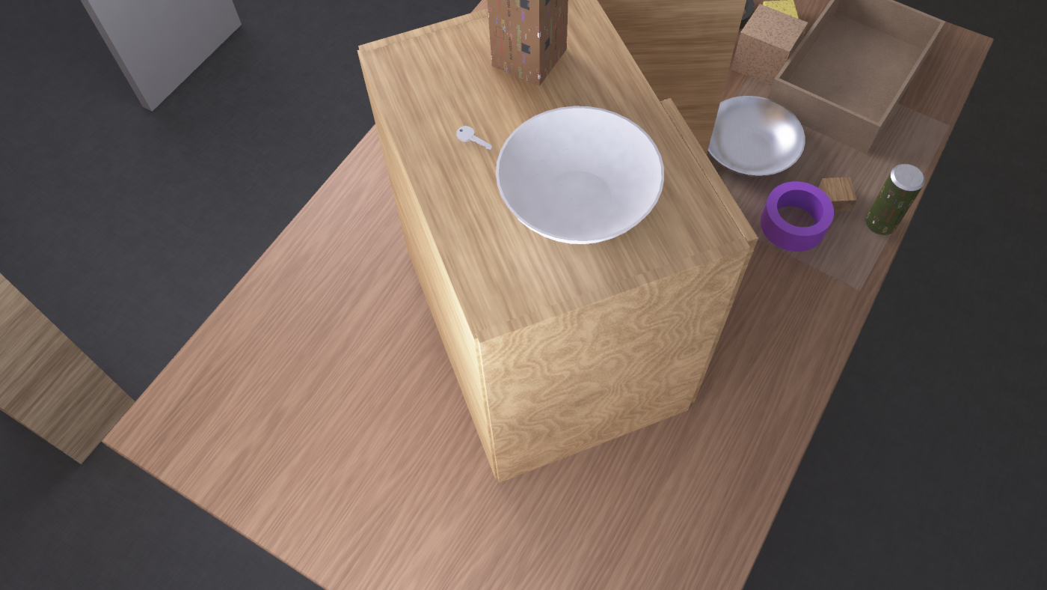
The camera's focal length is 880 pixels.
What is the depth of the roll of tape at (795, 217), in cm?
154.3
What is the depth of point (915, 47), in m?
1.69
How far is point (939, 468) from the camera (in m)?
2.12
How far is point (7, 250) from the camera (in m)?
2.48
